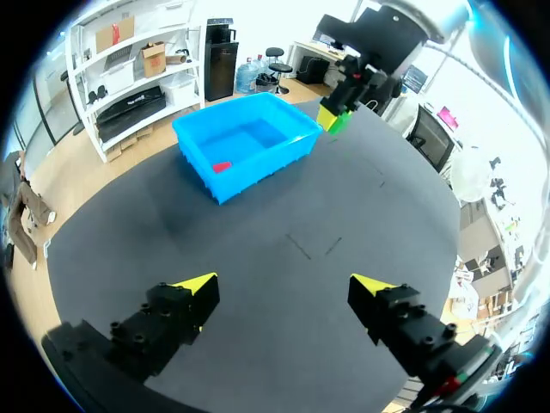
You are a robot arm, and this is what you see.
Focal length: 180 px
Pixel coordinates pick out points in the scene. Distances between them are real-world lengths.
range the spot at 358,144 to the spot at 314,70: 258.3 centimeters.
farther of the spot at 358,144 and the spot at 405,130: The spot at 405,130.
the spot at 154,132-the spot at 428,237 closer to camera: The spot at 428,237.
the spot at 320,335 camera distance: 20.3 centimeters.
front-most of the spot at 161,138, the spot at 314,70: The spot at 161,138.
